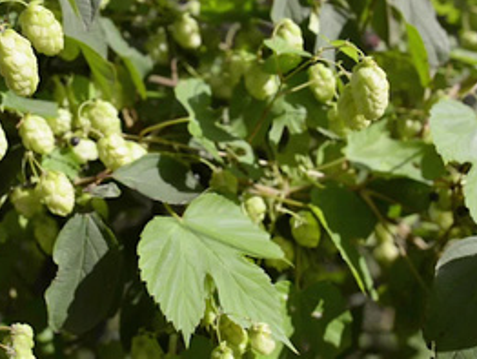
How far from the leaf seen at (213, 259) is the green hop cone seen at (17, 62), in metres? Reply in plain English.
Straight-line distance, the green hop cone seen at (17, 62) to the leaf seen at (213, 259): 0.137 metres.

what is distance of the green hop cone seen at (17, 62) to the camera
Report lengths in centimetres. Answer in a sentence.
The distance from the camera to the green hop cone seen at (17, 62) is 39.2 centimetres.

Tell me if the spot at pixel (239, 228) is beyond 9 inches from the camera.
yes

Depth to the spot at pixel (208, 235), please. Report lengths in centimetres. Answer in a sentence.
Relative to the camera, the spot at pixel (208, 235) sits at a depth of 43.7 centimetres.

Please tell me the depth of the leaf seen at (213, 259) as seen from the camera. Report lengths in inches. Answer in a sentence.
The leaf seen at (213, 259) appears at a camera distance of 16.9 inches.

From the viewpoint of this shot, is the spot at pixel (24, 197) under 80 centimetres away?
yes

